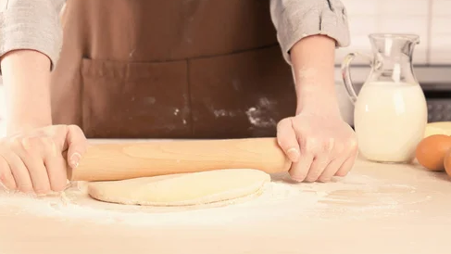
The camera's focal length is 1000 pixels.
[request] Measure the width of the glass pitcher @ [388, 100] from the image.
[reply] 95 mm.
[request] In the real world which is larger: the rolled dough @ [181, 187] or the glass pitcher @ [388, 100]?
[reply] The rolled dough.
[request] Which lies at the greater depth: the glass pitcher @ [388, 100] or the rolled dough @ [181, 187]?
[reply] The glass pitcher.
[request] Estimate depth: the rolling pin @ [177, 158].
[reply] 1167 mm.
